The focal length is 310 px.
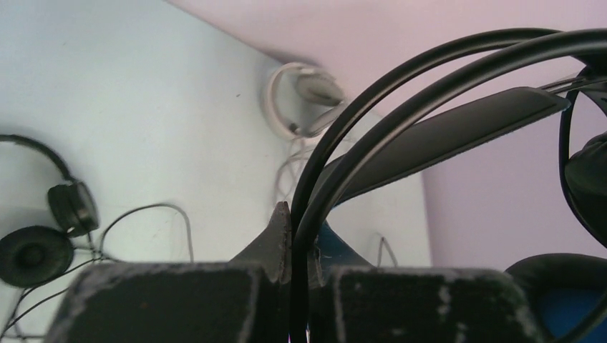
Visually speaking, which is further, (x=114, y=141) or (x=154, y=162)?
(x=154, y=162)

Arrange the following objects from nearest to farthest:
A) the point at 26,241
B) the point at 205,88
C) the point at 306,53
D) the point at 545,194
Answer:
the point at 26,241, the point at 205,88, the point at 306,53, the point at 545,194

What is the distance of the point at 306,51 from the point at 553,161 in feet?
2.215

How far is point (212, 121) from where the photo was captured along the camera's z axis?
1.883ft

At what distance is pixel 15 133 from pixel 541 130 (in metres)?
1.081

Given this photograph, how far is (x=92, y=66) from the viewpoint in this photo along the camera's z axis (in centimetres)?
47.0

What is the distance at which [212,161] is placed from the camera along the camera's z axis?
0.552 meters

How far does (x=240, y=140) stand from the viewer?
0.602 meters

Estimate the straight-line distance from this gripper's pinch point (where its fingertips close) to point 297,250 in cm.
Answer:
5.6

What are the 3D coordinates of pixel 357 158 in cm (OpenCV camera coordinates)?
(1.5, -0.4, 8.7)

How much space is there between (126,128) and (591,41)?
533 mm

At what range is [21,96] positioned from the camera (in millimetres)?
405

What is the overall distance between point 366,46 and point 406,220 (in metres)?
0.486

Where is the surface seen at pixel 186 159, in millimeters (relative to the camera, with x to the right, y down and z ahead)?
(-204, -21, 524)

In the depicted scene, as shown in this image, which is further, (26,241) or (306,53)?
(306,53)

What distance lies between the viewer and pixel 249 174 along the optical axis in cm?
59.3

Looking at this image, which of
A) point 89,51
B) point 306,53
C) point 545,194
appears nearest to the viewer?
point 89,51

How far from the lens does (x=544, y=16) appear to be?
598 millimetres

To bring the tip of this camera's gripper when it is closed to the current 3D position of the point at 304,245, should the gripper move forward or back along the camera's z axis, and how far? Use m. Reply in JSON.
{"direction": "back", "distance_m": 0.056}

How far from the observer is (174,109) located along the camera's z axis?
533mm

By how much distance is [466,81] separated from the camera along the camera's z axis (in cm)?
7.9

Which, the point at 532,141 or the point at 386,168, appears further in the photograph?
the point at 532,141

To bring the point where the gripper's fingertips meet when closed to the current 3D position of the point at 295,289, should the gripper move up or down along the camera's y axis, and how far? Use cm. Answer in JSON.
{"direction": "down", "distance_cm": 1.7}

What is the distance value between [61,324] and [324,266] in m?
0.055

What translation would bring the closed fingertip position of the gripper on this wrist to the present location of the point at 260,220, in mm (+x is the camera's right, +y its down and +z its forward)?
(-83, 74, 436)

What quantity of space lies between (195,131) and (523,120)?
0.529m

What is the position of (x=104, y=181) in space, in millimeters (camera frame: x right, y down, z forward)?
(-289, 13, 439)
